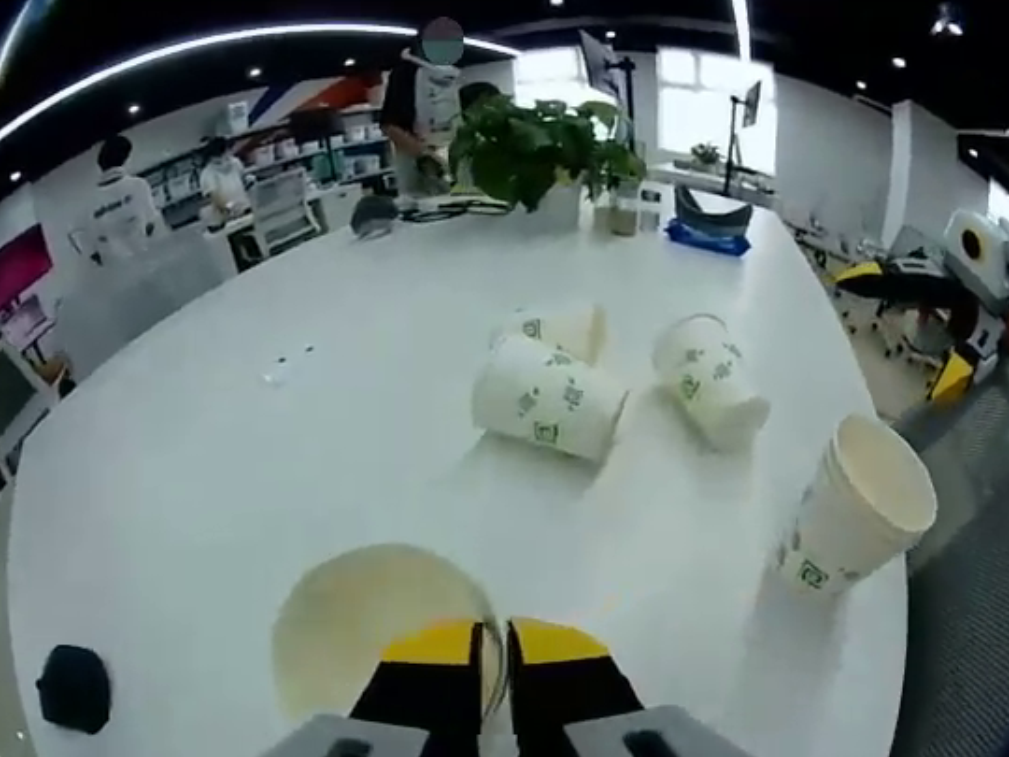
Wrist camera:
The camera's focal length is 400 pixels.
(1) gripper aperture needed for the paper cup at pixel (x=540, y=397)? Tell me briefly.
Solution: The paper cup at pixel (x=540, y=397): about 5.9 centimetres.
(2) Measure the paper cup at pixel (x=540, y=397) for me, longest side. Tell me briefly.
Solution: I'd guess 8.6 centimetres.
(3) Of the two, the paper cup at pixel (x=540, y=397) and the plant at pixel (x=520, y=150), which one is farther back? Tell me briefly.
Solution: The plant is further away.
(4) Estimate, in the real 3D scene, the distance from the plant at pixel (x=520, y=150) to the paper cup at pixel (x=540, y=397). Tell me briefly.
Solution: About 57.0 centimetres apart.
